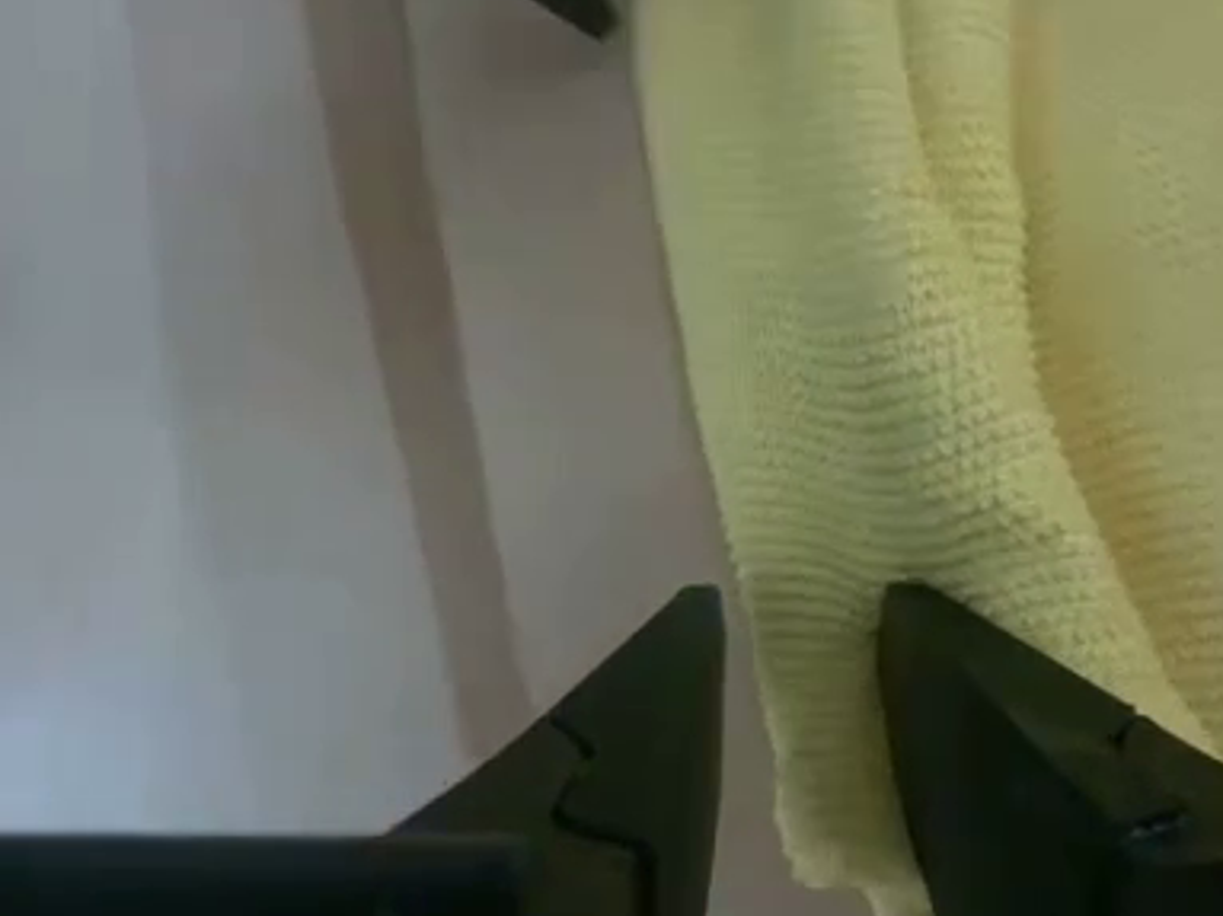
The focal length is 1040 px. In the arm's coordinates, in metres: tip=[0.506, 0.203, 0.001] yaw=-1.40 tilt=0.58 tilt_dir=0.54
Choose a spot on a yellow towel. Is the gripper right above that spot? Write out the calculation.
Yellow towel: pixel (1183, 362)
Where the gripper would land: (804, 621)
Offset right in the image ~ 0.040 m
Offset up in the image ~ 0.029 m
Image right, in the arm's axes = (cos(yaw), sin(yaw)) = (cos(-1.40), sin(-1.40)) = (0.170, -0.985)
Image up, in the arm's axes = (-sin(yaw), cos(yaw)) = (0.985, 0.170)
Move = offset right * image right + offset up * image up = 0.040 * (0.170, -0.985) + 0.029 * (0.985, 0.170) = (0.035, -0.034) m
Target = tip + move = (0.506, 0.203) + (0.035, -0.034) = (0.541, 0.169) m
Length of the move = sqrt(0.035**2 + (-0.034)**2) = 0.049 m
Lined up (within 0.02 m)? 0.049 >= 0.02, so no
